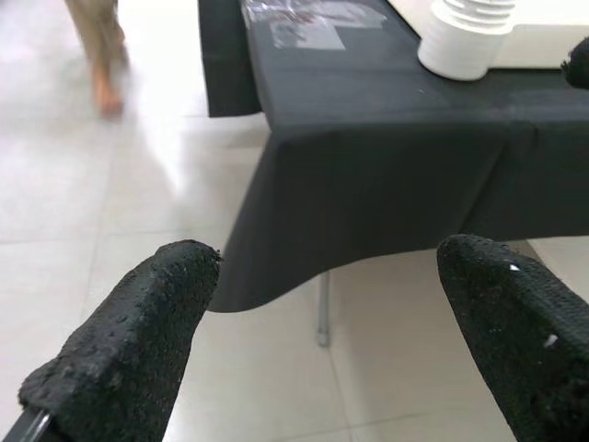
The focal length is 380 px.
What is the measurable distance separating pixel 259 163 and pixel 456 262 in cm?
22.5

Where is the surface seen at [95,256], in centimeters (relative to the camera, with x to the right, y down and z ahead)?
(-52.6, 8.5, 95.5)

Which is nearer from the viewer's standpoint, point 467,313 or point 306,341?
point 467,313

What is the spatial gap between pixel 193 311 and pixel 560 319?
0.072 metres

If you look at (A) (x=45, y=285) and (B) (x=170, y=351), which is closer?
(B) (x=170, y=351)

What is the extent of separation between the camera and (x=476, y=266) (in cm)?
8.4

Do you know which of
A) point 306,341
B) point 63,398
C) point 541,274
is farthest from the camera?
point 306,341

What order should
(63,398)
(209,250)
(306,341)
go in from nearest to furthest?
(63,398)
(209,250)
(306,341)

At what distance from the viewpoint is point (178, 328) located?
0.255 feet

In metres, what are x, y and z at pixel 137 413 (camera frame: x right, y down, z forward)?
(-0.028, 0.032, 0.063)

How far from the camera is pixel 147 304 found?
6.8cm

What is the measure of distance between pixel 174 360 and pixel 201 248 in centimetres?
2.8

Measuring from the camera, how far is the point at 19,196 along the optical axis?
3.482 ft

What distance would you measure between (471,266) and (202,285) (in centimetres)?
6.4

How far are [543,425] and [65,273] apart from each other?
3.455ft

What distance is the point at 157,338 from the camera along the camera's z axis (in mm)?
68

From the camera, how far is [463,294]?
89 millimetres

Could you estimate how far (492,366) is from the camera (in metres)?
0.077

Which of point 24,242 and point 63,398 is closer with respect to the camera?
point 63,398

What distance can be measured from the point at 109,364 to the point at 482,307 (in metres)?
0.073

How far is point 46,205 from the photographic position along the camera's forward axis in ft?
3.445

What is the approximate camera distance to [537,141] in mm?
324

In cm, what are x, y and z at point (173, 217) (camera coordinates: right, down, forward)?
(-36.6, -1.6, 108.1)
